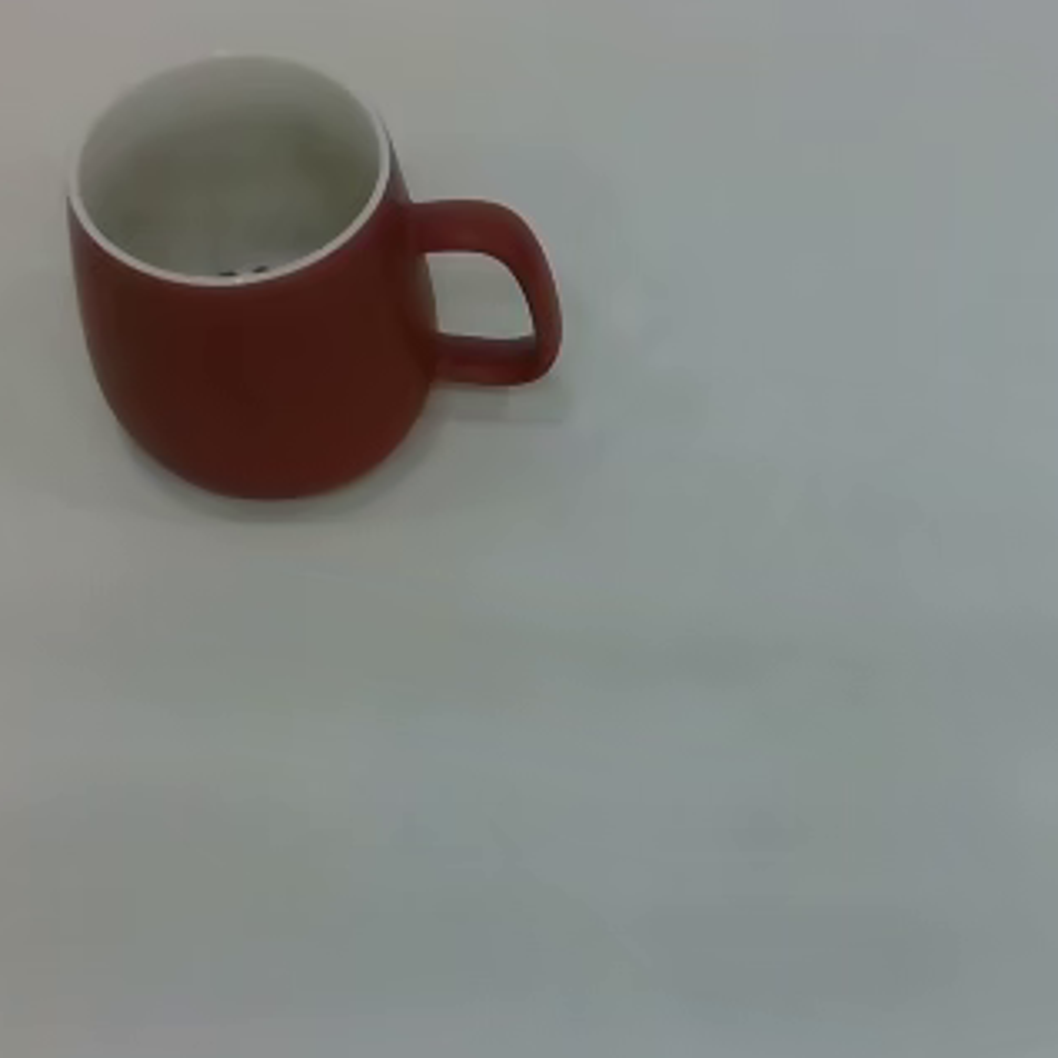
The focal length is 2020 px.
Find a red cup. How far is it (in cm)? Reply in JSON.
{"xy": [251, 237], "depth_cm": 58.0}
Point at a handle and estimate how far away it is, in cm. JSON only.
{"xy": [450, 227], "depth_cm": 54.1}
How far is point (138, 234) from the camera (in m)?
0.552
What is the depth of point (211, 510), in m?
0.569
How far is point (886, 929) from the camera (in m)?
0.512
